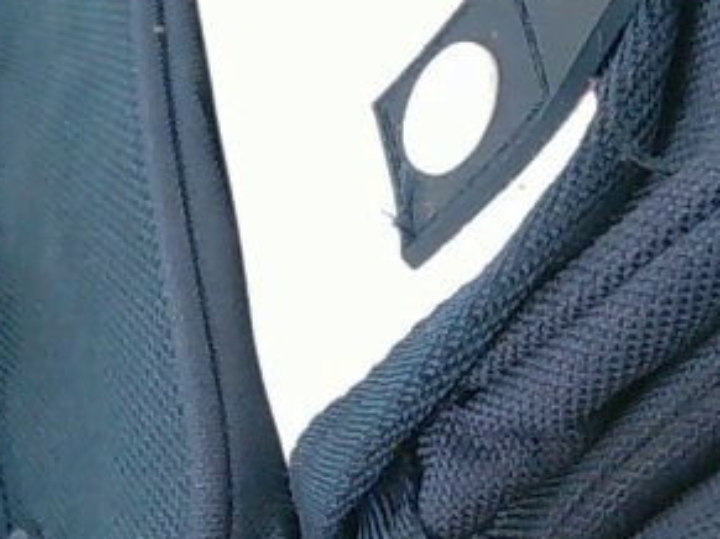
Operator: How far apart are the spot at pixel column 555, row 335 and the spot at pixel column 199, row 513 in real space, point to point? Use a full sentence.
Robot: A straight line from the spot at pixel column 555, row 335 to the spot at pixel column 199, row 513 would be 6.7 cm long.
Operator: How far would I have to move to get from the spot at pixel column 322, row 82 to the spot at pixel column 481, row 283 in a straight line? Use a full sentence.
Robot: Measured point to point, the spot at pixel column 322, row 82 and the spot at pixel column 481, row 283 are 5.4 cm apart.
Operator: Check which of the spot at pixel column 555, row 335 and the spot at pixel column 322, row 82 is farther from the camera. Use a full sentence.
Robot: As for the spot at pixel column 555, row 335 and the spot at pixel column 322, row 82, the farther away is the spot at pixel column 322, row 82.
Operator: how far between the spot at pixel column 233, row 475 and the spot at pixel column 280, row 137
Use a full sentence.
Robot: From the spot at pixel column 233, row 475 to the spot at pixel column 280, row 137 it is 4.7 cm.
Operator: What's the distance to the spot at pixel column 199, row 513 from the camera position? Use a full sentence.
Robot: The spot at pixel column 199, row 513 sits 13.2 cm from the camera.
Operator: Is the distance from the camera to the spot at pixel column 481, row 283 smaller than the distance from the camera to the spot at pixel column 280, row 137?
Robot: Yes.
